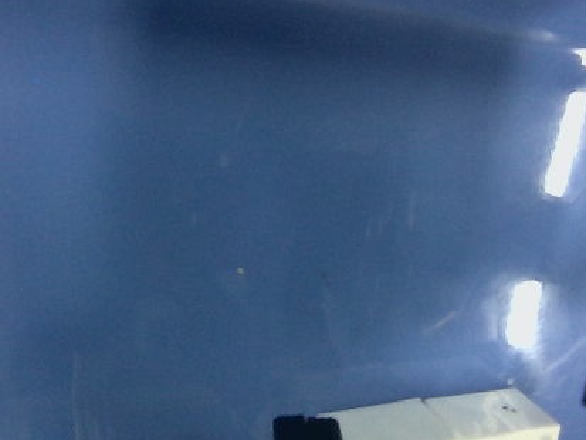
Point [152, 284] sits 0.145 m from the camera.
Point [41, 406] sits 0.144 m from the camera.
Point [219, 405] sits 0.162 m from the camera.
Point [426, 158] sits 0.162 m from the camera.
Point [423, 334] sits 0.181 m from the camera.
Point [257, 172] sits 0.146 m from the camera.
